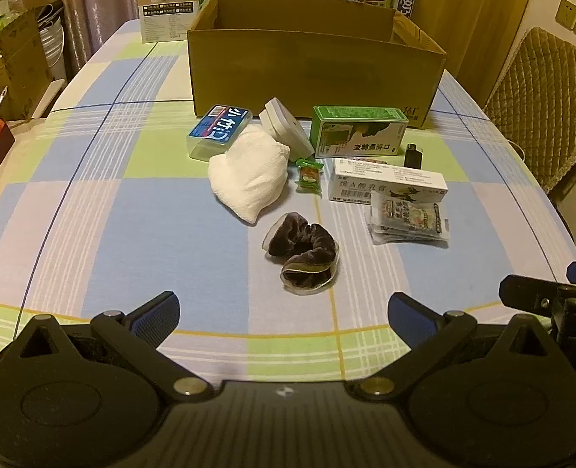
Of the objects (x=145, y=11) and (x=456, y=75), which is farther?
(x=456, y=75)

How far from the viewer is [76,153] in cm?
35.0

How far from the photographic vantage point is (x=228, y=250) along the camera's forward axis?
290mm

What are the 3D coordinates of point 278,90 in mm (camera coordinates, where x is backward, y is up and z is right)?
(-381, 183, -12)

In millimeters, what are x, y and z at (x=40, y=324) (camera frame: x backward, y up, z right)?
(-71, -28, -73)

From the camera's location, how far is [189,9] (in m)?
0.513

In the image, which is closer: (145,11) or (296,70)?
(296,70)

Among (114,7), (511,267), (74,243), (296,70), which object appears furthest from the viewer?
(114,7)

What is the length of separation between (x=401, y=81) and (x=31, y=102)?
1331 millimetres

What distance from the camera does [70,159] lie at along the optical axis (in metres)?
0.343

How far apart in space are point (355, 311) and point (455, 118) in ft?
1.378

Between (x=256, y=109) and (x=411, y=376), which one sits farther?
(x=256, y=109)

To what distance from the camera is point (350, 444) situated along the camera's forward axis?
0.046 meters

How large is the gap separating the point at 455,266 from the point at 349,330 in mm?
139

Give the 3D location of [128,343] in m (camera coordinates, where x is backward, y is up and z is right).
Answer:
(-0.075, -0.030, -0.043)

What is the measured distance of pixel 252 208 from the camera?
30.1 cm

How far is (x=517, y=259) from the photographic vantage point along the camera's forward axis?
0.311 m

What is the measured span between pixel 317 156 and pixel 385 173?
9.5 cm

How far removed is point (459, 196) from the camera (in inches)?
14.37

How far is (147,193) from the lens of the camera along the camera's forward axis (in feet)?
1.053

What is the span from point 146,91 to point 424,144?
0.440 metres

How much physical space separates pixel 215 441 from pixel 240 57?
15.14 inches

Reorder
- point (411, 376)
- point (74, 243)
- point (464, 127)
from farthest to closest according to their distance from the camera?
1. point (464, 127)
2. point (74, 243)
3. point (411, 376)
